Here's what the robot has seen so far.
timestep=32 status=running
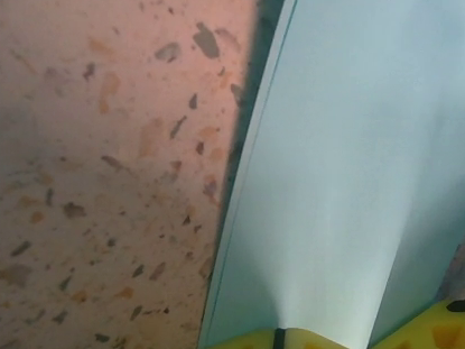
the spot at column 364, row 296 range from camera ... 10.7 cm.
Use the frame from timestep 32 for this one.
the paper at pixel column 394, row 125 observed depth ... 9.0 cm.
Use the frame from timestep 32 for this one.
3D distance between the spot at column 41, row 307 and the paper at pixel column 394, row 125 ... 7.2 cm.
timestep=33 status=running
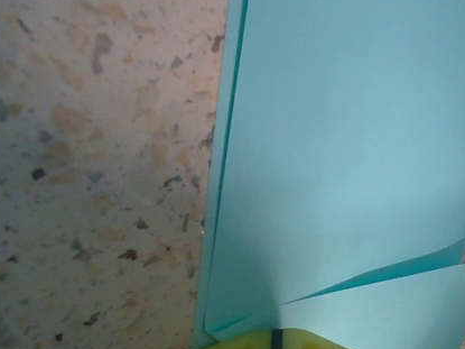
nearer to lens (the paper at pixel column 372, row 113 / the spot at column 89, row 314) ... The spot at column 89, row 314.
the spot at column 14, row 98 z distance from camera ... 5.3 cm.
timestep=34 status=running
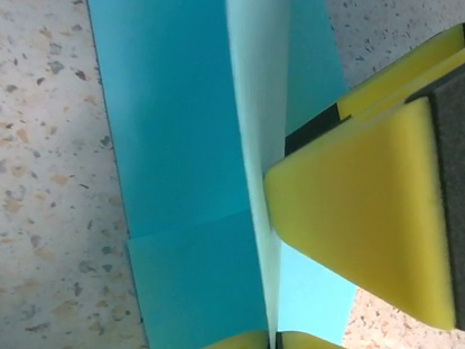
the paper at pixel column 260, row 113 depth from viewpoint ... 9.2 cm.
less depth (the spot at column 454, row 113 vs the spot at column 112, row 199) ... The spot at column 454, row 113.
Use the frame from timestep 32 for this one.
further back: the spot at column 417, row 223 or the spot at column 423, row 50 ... The spot at column 417, row 223.
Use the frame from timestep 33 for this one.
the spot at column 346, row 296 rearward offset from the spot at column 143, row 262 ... 3.5 cm.
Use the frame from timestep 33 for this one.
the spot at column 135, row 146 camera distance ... 6.3 cm.
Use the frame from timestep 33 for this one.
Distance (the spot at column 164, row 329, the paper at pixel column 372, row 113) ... 5.9 cm.
